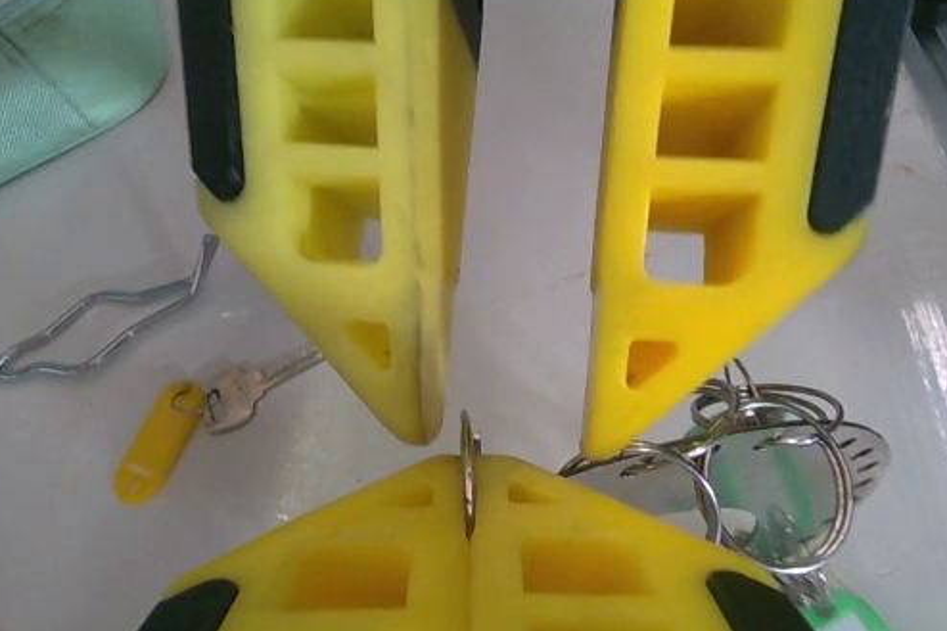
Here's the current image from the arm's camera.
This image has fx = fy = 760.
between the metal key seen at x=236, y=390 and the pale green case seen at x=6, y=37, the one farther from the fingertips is the pale green case.
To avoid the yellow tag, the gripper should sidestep right.
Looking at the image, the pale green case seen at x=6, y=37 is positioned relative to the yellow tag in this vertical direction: up.
